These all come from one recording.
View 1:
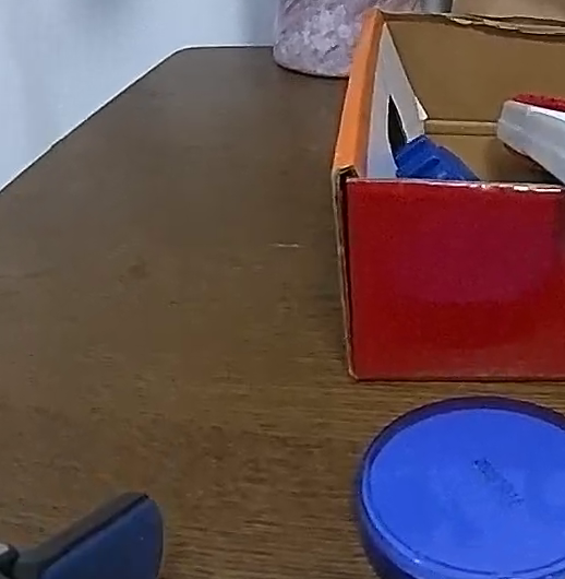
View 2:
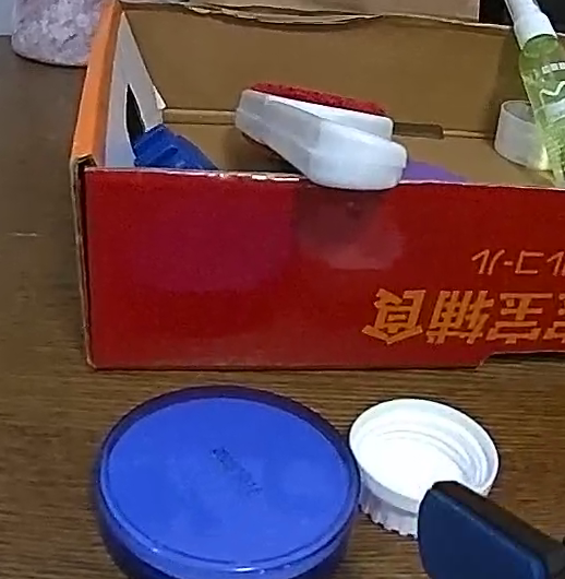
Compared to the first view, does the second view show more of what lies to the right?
yes

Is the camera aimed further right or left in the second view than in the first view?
right

